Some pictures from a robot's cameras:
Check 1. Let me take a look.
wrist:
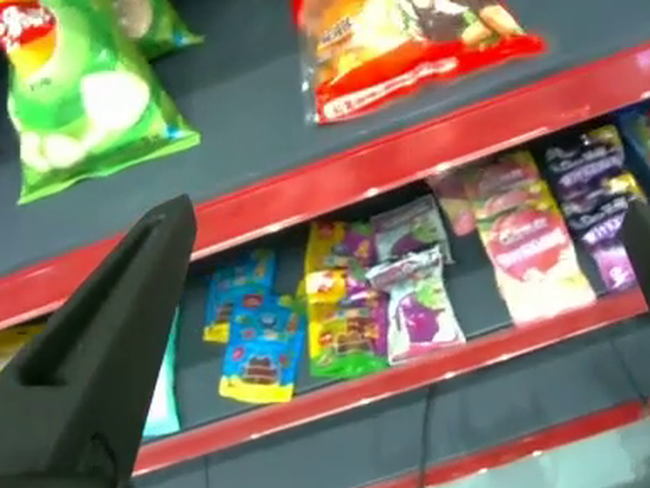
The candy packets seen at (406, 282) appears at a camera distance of 30.8 in.
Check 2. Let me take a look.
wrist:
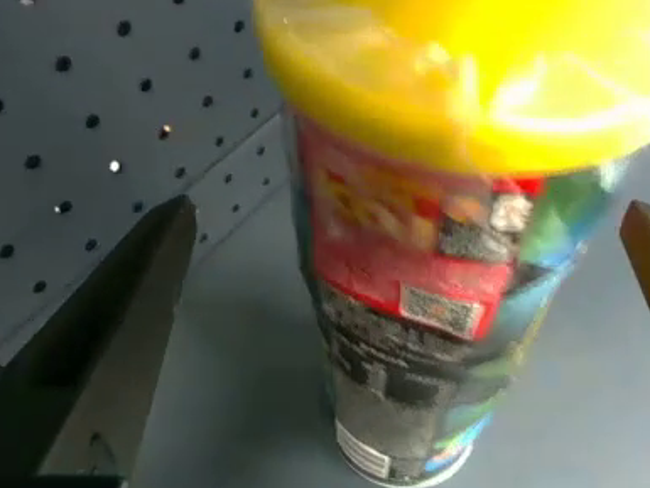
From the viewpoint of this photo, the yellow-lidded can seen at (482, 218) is 3.0 in away.
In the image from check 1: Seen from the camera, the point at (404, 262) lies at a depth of 31.3 in.
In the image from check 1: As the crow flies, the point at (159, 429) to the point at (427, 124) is 23.6 in.
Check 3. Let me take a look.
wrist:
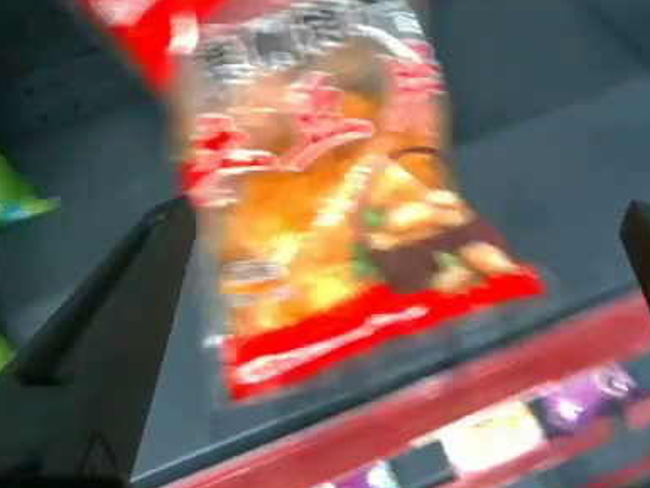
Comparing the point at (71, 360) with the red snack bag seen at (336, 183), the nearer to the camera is the point at (71, 360).
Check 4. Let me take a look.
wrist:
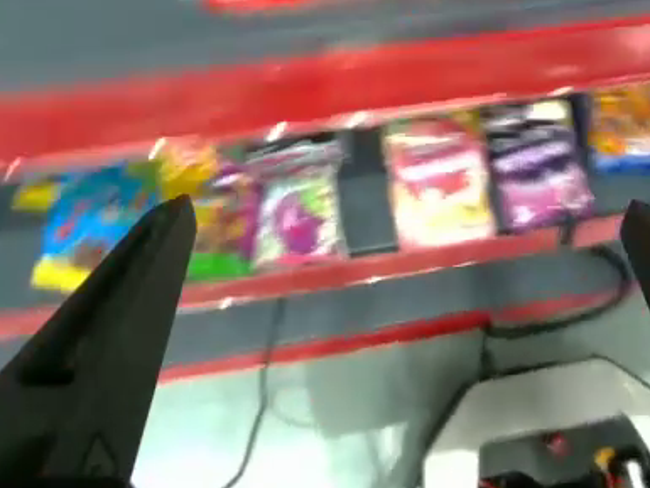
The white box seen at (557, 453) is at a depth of 34.7 in.
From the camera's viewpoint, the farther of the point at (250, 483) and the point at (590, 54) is the point at (250, 483).
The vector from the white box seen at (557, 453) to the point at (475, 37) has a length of 32.1 in.
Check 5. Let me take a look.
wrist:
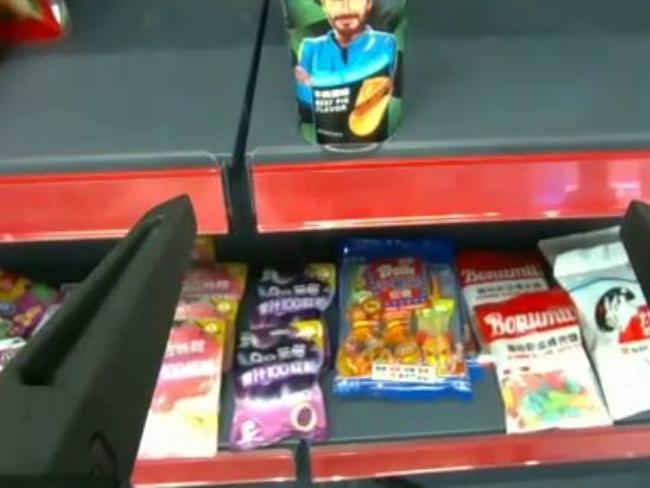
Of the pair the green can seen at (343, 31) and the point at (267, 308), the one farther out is the point at (267, 308).
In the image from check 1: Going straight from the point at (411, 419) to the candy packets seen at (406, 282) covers 16.8 in.
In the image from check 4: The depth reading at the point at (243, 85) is 10.6 in.
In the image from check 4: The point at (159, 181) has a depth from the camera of 26.8 in.
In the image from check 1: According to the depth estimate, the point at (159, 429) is 31.3 in from the camera.
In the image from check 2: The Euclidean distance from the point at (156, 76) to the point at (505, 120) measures 8.3 in.
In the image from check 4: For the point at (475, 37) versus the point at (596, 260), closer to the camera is the point at (475, 37).
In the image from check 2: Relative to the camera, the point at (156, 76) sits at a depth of 9.6 in.
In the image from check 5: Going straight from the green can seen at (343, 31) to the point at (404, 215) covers 4.4 in.
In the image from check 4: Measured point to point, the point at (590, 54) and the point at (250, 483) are 40.4 in apart.
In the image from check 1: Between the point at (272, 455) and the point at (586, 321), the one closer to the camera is the point at (586, 321).
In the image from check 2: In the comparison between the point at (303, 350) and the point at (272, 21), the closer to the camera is the point at (272, 21).
